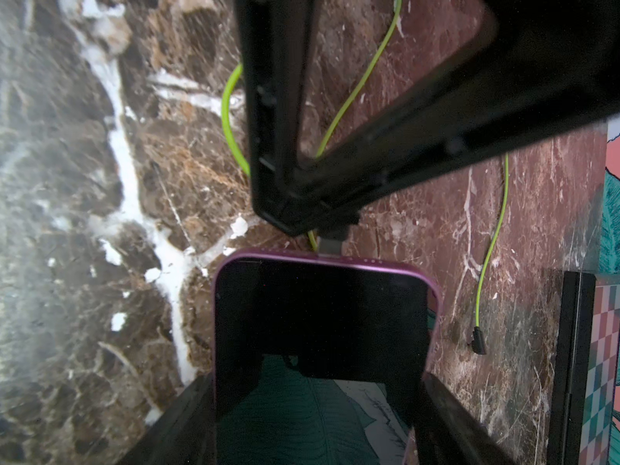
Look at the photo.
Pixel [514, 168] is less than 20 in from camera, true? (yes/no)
yes
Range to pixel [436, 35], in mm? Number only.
186
